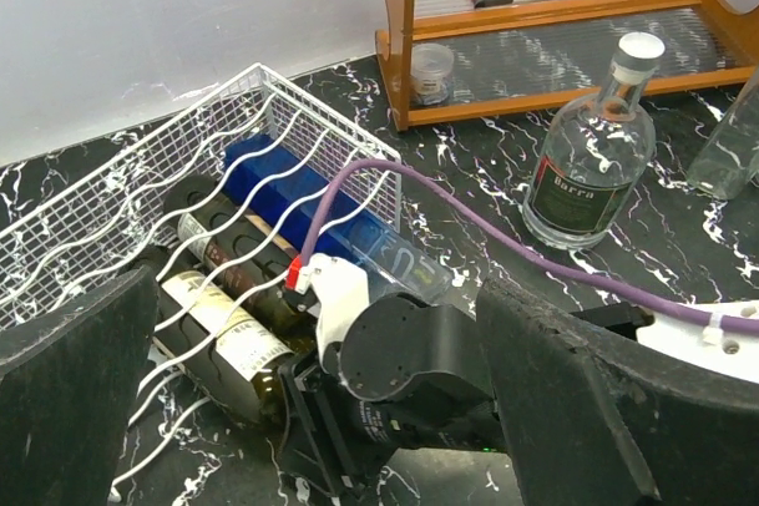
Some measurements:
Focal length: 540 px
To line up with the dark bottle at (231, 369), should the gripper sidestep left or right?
left
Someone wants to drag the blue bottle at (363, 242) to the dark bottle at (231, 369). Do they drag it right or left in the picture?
left
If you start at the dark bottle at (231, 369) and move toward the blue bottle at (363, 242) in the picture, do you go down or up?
up
